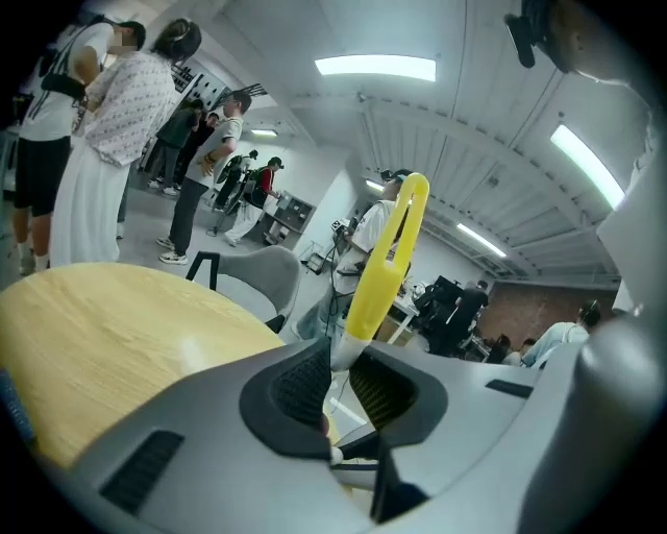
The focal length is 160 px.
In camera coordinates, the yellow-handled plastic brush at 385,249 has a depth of 0.08 metres.
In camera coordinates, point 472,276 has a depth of 4.01 metres.
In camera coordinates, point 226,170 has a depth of 2.75 metres.
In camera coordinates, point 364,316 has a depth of 0.08 metres.
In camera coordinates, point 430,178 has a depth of 2.55 metres.
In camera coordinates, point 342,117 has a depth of 2.18 metres.
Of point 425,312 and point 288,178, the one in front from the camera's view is point 425,312.
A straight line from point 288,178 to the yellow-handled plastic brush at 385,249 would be 4.05 metres long.
